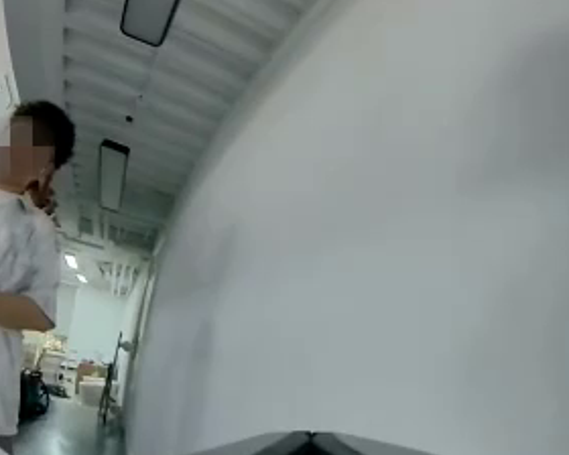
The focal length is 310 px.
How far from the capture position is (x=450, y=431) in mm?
223

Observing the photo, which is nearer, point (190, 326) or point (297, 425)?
point (297, 425)

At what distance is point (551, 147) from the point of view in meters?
0.237

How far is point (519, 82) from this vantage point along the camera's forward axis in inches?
11.36

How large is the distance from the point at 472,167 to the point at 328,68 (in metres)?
0.603

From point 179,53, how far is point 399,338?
182.8 cm

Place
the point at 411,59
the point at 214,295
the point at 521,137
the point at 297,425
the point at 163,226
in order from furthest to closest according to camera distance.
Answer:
the point at 163,226 > the point at 214,295 > the point at 411,59 > the point at 297,425 > the point at 521,137

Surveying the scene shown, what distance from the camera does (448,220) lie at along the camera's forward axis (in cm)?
32.1

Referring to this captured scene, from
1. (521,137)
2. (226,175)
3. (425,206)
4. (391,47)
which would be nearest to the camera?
(521,137)

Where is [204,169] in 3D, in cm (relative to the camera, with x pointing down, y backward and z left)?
(-39.1, -204.3, 53.3)

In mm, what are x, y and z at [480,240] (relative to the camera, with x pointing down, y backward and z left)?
(8, -277, -200)

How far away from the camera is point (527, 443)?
16.2 centimetres

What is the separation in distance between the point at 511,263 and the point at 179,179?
293.0 centimetres

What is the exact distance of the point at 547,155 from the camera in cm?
23.9

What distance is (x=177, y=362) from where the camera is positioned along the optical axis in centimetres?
122.0

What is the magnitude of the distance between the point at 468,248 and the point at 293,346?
1.117 ft

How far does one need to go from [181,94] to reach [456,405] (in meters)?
2.100

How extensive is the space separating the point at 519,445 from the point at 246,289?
0.670 metres

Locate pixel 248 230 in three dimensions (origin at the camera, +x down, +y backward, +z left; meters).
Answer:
(0.008, -0.895, 0.104)

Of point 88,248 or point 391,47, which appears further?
point 88,248

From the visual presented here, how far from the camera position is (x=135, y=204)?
3.240 meters

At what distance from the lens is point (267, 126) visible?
108.2 cm

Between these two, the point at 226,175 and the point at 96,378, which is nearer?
the point at 226,175
